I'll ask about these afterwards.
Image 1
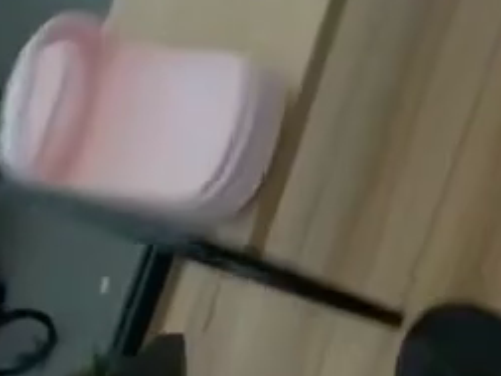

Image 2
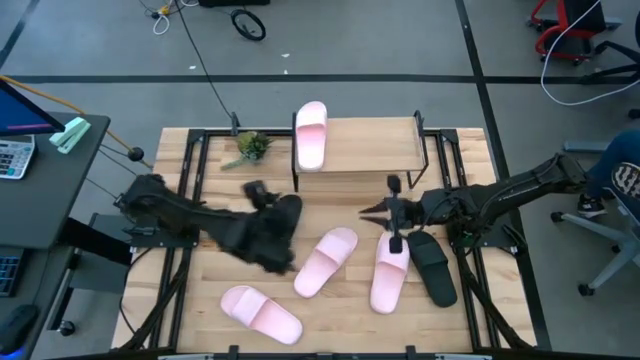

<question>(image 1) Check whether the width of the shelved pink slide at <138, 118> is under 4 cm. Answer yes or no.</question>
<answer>no</answer>
